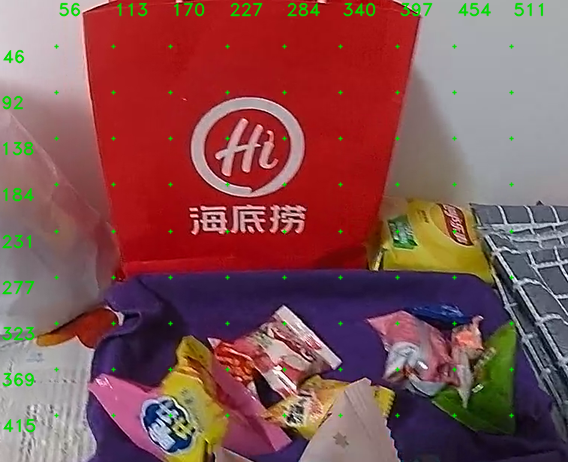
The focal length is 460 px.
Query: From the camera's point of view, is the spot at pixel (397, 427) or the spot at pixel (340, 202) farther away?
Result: The spot at pixel (340, 202)
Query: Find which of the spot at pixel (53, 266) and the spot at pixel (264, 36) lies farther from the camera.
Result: The spot at pixel (53, 266)
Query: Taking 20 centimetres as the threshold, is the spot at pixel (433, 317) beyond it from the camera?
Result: Yes
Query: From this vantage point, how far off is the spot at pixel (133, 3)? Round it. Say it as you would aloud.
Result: Thirty-five centimetres
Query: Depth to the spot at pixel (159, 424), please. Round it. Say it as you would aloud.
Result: Twenty-five centimetres
